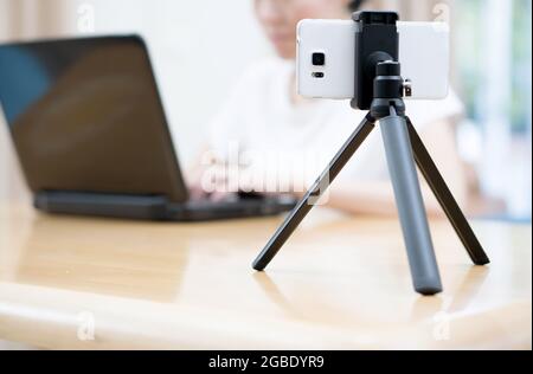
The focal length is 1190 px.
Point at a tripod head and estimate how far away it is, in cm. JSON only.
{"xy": [378, 63], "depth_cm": 107.3}
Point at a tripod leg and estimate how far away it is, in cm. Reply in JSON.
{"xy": [411, 205], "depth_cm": 102.6}
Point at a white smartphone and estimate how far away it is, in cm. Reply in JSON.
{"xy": [340, 58], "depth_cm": 110.5}
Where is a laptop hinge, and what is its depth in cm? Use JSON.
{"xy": [103, 205], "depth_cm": 184.4}
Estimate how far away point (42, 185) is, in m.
1.98
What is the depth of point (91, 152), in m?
1.82
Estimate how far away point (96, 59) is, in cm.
171.7
